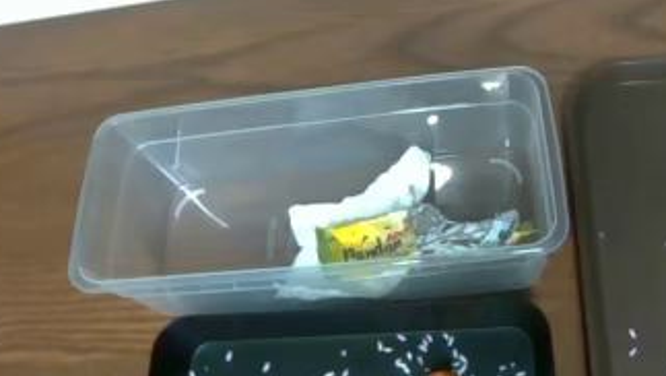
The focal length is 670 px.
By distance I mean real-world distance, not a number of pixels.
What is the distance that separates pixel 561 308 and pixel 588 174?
10.6cm

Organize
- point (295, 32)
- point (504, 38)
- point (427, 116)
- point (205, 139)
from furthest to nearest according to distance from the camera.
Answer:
point (295, 32) > point (504, 38) > point (205, 139) > point (427, 116)

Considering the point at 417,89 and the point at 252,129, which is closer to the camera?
the point at 417,89

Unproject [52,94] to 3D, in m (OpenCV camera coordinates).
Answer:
(-0.262, -0.089, 0.662)

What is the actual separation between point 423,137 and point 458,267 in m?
0.13

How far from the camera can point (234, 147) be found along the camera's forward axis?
52.6 cm

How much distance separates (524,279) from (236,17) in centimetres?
37.5

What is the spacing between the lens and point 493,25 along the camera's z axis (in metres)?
0.57

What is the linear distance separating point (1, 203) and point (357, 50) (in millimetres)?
341

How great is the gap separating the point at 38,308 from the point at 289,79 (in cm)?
27.8

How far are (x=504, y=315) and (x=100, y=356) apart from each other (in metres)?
0.31

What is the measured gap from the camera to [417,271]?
16.27 inches

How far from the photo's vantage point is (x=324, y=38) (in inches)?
24.06

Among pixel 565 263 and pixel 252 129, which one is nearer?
pixel 565 263

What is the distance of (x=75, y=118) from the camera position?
0.64 m

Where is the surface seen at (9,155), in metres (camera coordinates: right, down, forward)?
(-0.292, -0.029, 0.641)

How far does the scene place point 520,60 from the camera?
0.55 meters

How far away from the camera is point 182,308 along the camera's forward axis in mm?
496

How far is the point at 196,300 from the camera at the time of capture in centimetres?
46.7

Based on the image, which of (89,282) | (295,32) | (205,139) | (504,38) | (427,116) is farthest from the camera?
(295,32)

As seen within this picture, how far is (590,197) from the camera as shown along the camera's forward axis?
48.0cm

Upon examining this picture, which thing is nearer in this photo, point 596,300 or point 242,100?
point 596,300

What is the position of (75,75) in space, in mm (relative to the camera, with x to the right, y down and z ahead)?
(-243, -107, 666)
